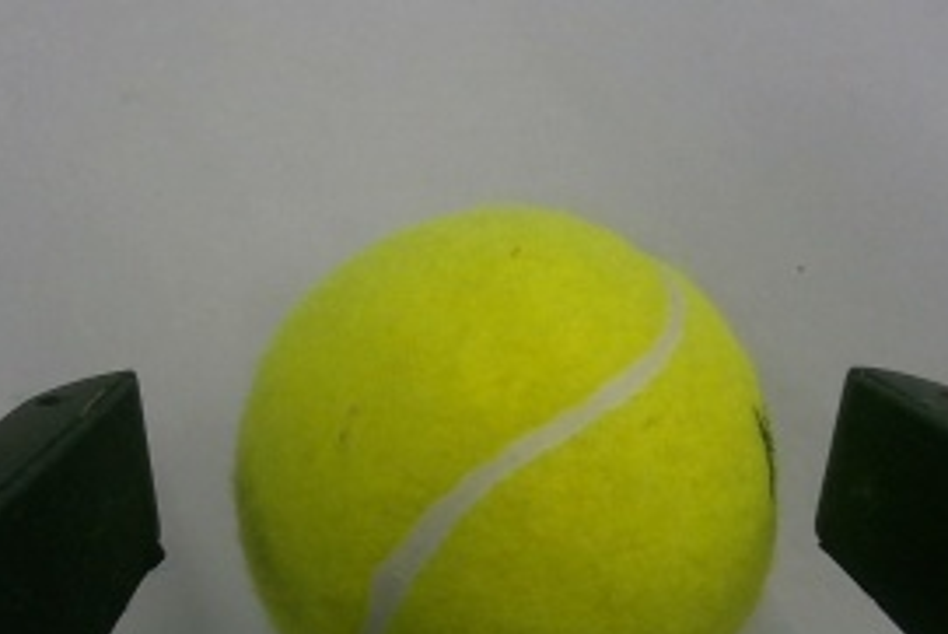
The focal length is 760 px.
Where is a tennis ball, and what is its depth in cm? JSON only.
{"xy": [501, 481], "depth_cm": 6.9}
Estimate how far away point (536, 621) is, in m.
0.070
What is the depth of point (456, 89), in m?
0.146
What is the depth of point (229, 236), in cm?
14.2
